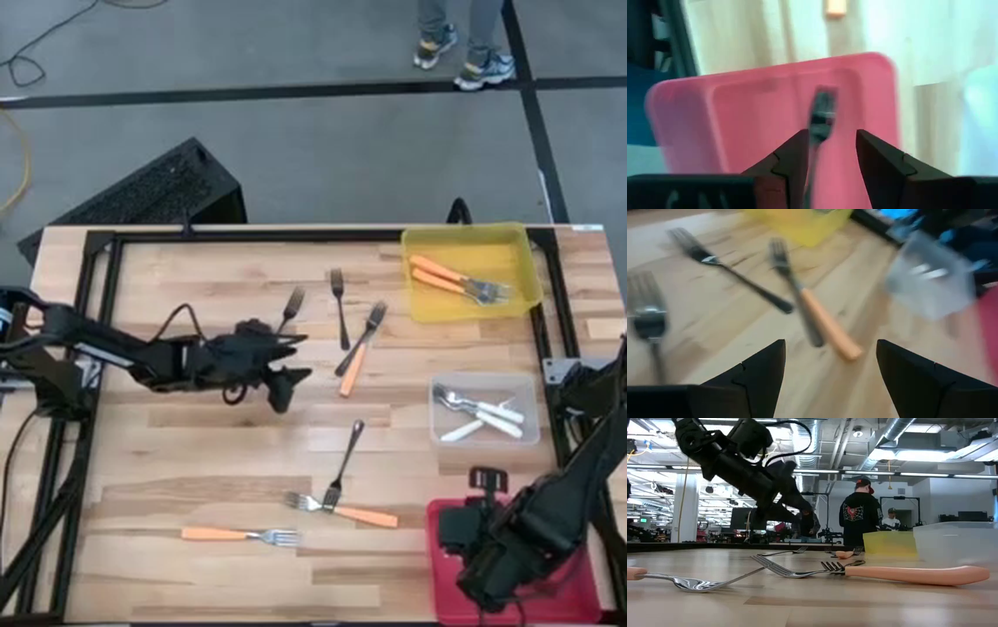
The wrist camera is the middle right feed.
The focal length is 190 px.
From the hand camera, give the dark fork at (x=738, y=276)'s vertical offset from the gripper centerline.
2.1 cm up
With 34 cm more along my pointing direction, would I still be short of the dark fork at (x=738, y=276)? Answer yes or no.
No
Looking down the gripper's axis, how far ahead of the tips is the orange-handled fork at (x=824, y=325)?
About 11.2 cm
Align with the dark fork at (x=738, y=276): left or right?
Left
